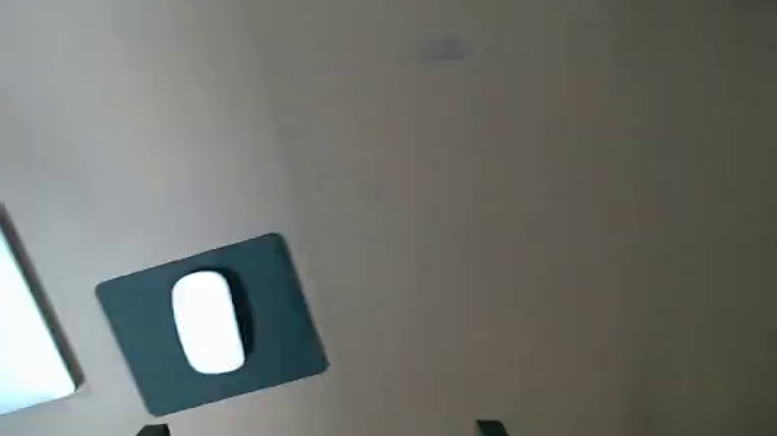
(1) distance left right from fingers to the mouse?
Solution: 5.8 in to the left
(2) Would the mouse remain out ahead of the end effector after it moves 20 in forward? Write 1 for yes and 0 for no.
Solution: 0
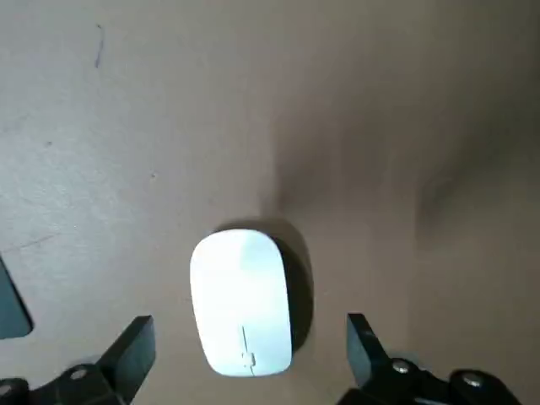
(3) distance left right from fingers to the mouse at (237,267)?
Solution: 0.5 in to the left
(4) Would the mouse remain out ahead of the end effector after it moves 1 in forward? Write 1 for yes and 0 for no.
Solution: 1
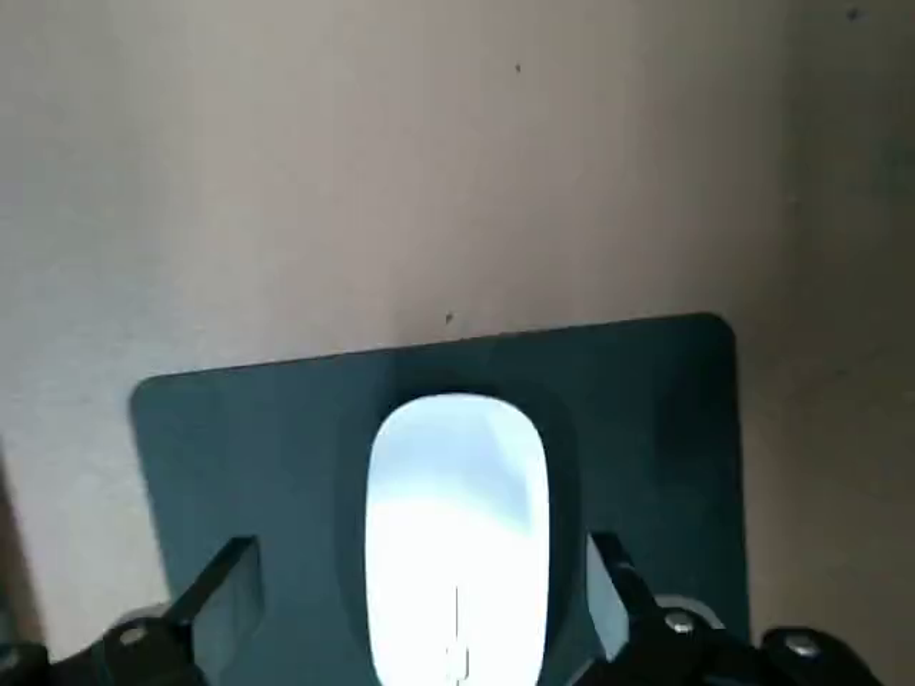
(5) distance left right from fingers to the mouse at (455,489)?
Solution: 0.3 in to the right
